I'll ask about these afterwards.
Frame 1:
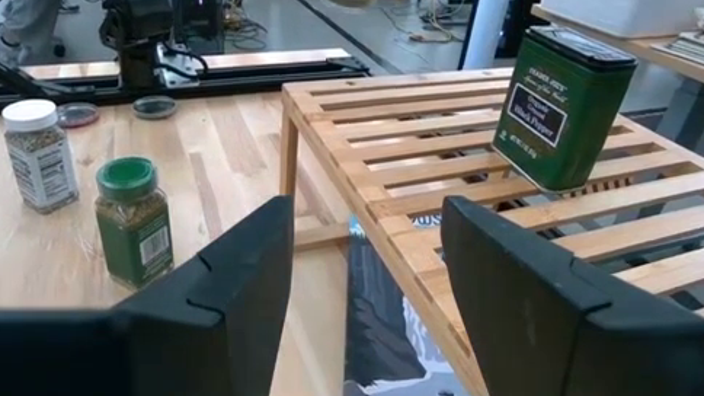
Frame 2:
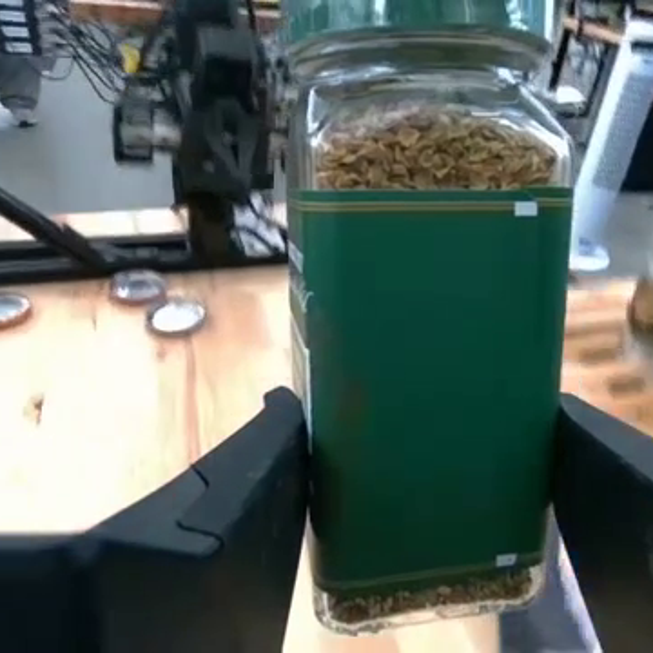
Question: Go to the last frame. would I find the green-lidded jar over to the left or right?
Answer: right

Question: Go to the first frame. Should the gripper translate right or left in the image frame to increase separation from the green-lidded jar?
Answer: right

